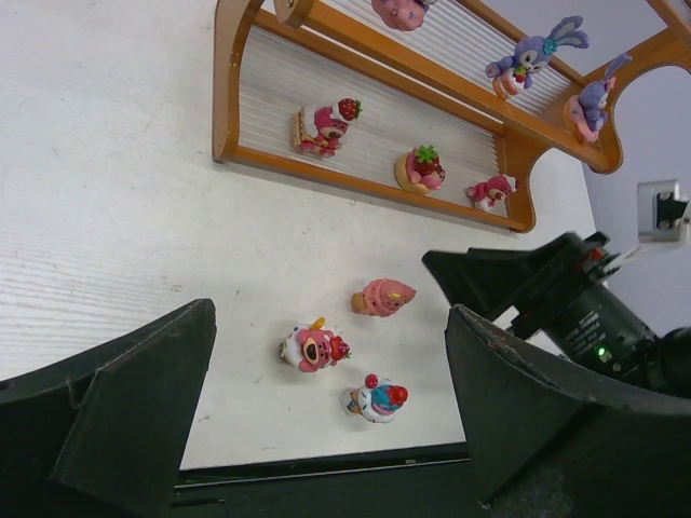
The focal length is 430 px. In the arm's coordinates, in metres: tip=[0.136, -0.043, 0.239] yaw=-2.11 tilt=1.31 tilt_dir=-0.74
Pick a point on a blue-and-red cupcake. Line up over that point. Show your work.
Blue-and-red cupcake: at (377, 399)
Going straight down, the gripper lands at: (165, 368)
Gap right in the picture ≈ 0.163 m
Gap up in the picture ≈ -0.019 m
Picture right, in the arm's axes = (cos(yaw), sin(yaw)) = (cos(-2.11), sin(-2.11)) = (-0.513, -0.858)
Picture up, in the arm's axes = (-sin(yaw), cos(yaw)) = (0.858, -0.513)
Move = gap right · picture right + gap up · picture up = 0.163 · (-0.513, -0.858) + (-0.019) · (0.858, -0.513) = (-0.100, -0.130) m
Target = tip + move = (0.136, -0.043) + (-0.100, -0.130) = (0.036, -0.173) m
Distance to move = √((-0.100)² + (-0.130)²) = 0.164 m
Lined up before the move (within 0.02 m)? 0.164 ≥ 0.02, so no
